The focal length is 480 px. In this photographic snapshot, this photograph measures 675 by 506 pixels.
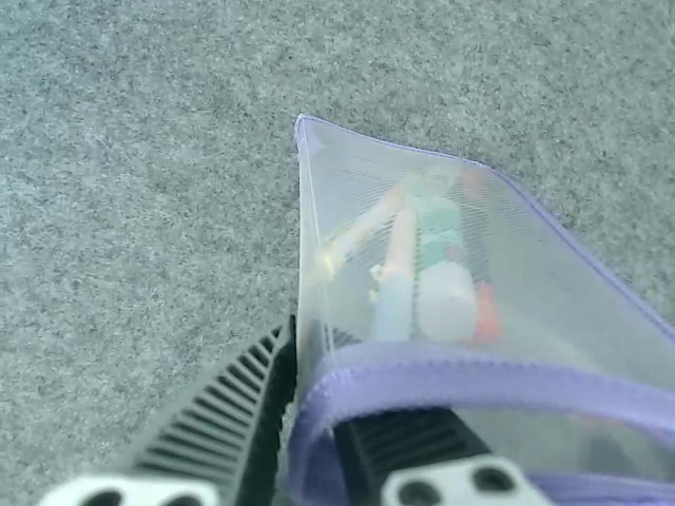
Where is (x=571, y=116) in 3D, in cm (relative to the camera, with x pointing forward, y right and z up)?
(30.9, 15.2, 8.9)

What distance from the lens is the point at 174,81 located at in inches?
10.64

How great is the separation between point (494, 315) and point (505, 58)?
17.1 centimetres

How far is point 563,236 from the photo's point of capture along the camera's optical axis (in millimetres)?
289

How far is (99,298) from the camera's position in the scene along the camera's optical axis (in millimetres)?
248

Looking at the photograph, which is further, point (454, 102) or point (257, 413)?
point (454, 102)

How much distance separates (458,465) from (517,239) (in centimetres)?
21.7

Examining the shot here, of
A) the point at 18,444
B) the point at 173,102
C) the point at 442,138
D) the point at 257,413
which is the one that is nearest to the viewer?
the point at 257,413

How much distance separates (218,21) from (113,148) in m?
0.10

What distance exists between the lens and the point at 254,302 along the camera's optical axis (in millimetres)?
261

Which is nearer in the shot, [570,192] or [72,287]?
[72,287]

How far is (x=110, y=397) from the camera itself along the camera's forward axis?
243 millimetres

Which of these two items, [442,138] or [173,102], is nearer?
[173,102]

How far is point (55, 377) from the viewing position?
0.787 ft

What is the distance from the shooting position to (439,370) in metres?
0.10

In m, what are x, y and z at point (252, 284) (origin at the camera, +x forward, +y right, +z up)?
(0.262, -0.046, -0.017)

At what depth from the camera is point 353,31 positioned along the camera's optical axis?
29.2 cm

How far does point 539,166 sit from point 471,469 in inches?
10.37

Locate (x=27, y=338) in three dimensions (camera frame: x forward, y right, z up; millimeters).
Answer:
(240, -155, -43)

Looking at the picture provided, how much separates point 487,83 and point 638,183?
0.12 metres

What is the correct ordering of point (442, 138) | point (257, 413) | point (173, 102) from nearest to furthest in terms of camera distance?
1. point (257, 413)
2. point (173, 102)
3. point (442, 138)

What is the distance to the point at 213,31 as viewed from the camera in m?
0.28

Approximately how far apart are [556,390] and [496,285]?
0.16 m
